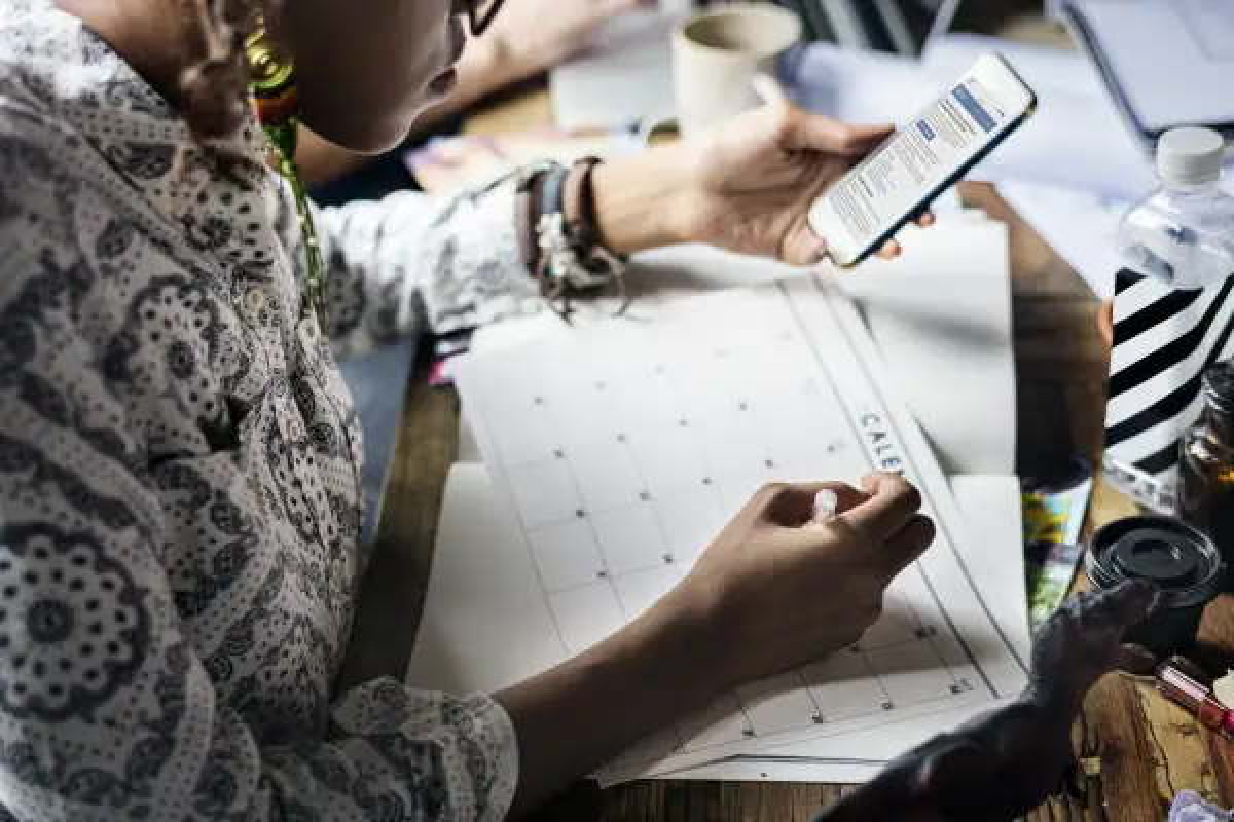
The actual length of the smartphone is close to 12.7 centimeters.
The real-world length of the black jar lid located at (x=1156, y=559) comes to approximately 6.0 centimeters.
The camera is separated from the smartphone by 106.3 centimeters.
